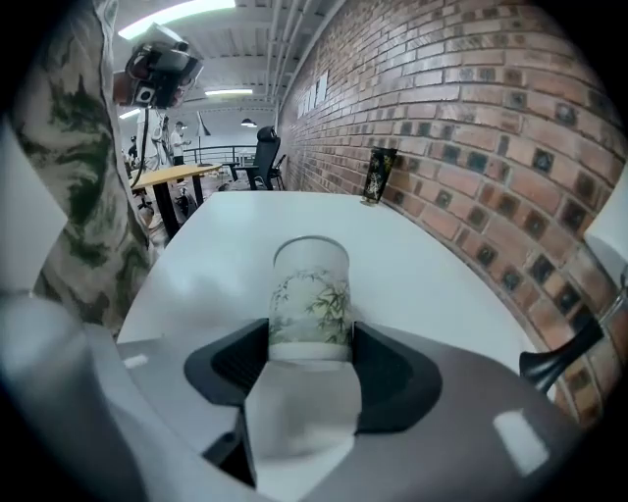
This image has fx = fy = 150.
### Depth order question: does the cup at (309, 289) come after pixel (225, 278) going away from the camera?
No

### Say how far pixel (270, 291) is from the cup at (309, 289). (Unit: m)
0.091m

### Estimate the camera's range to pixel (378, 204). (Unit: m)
0.509m

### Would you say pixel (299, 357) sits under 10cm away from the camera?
Yes

